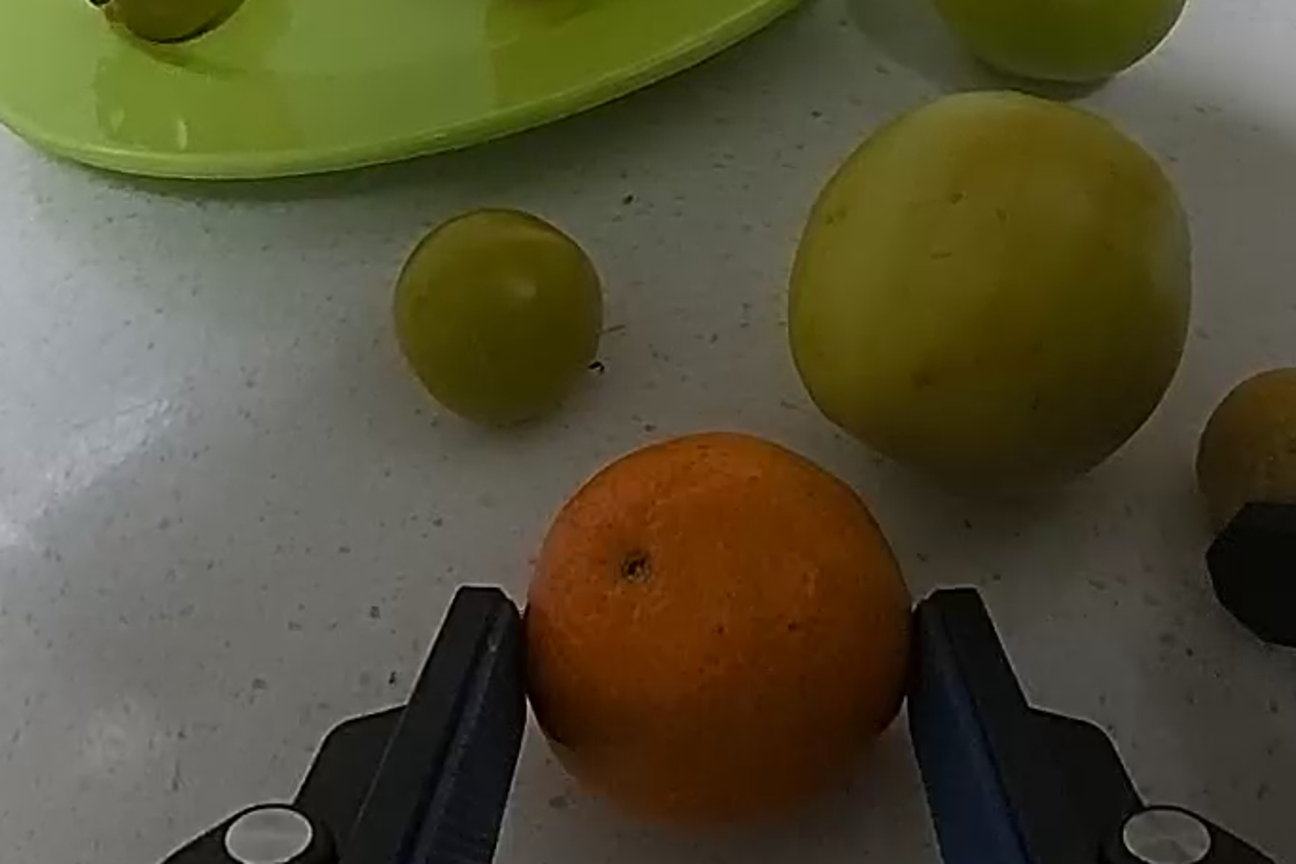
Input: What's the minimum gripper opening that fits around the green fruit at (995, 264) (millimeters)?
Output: 47 mm
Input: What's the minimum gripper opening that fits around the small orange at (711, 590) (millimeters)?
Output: 37 mm
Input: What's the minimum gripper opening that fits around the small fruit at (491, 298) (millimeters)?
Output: 28 mm
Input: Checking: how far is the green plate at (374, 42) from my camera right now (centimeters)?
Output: 21.5 cm
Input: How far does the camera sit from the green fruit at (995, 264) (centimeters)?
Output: 12.2 cm
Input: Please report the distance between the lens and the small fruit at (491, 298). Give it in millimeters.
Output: 149 mm
